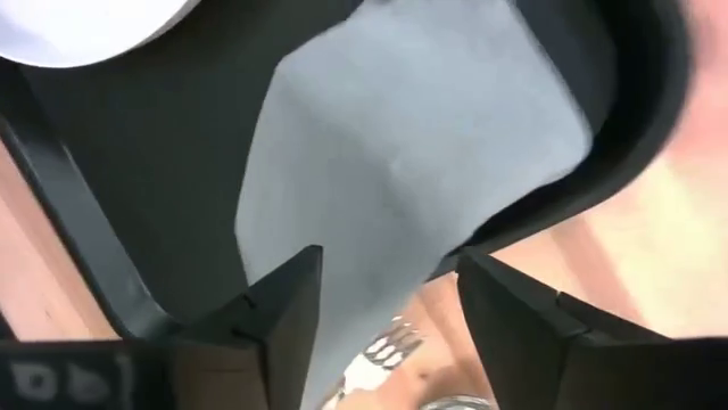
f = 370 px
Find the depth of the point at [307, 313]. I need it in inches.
3.4

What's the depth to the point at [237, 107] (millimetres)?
223

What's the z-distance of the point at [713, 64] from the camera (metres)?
0.168

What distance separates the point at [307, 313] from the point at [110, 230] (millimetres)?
239

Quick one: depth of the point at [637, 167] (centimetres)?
16.1

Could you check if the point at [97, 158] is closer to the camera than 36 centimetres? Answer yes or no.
yes

